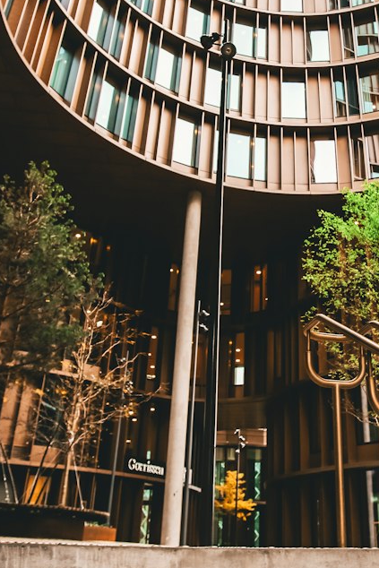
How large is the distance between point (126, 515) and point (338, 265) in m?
12.5

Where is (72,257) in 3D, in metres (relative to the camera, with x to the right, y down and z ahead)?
(-2.61, -0.70, 14.18)

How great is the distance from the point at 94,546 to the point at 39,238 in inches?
423

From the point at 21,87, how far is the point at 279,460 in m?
16.4

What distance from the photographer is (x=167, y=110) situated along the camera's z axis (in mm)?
21873

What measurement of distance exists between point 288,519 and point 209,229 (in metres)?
11.4

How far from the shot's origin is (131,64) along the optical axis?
21180 millimetres

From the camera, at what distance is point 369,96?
24304 mm

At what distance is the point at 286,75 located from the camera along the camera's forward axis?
25368 millimetres

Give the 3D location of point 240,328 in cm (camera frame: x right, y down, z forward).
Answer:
(239, 184, 2686)

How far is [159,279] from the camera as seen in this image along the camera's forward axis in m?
26.6

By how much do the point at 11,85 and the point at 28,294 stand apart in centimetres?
691

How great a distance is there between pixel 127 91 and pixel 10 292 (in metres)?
10.2

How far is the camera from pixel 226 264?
28.0 m

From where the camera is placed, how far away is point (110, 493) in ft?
71.3

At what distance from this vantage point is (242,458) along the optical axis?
25719 millimetres

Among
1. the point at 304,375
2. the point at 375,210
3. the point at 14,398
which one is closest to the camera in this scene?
the point at 375,210

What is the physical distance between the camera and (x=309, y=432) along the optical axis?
2267cm

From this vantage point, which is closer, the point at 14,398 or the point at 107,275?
the point at 14,398

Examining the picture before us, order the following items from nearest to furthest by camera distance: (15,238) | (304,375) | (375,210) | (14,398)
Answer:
(15,238) < (375,210) < (14,398) < (304,375)

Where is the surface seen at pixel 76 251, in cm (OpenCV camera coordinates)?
(-257, -86, 1447)

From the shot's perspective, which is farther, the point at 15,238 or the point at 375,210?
the point at 375,210
